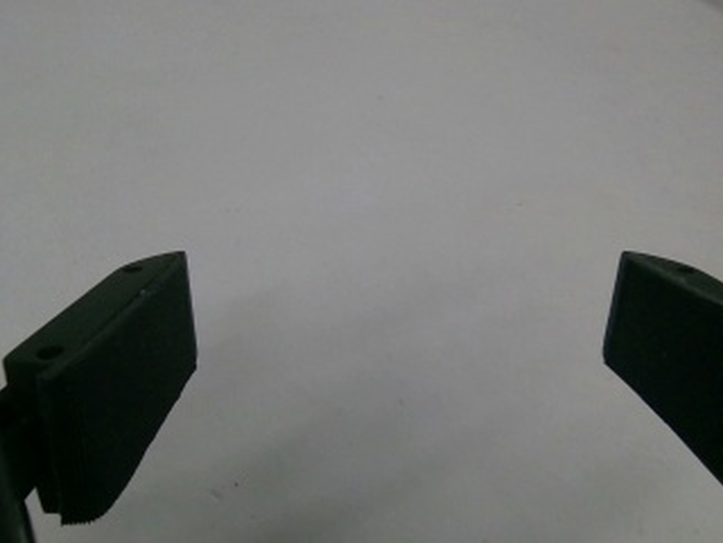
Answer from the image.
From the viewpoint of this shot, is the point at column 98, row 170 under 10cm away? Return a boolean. False
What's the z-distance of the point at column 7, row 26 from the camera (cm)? 20.7
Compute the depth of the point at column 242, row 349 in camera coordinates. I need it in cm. 13.9
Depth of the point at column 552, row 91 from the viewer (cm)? 24.2
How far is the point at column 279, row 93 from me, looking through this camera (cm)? 20.8
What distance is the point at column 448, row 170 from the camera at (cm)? 19.6
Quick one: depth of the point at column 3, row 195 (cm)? 15.7
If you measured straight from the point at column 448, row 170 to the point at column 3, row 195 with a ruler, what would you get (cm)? 15.5
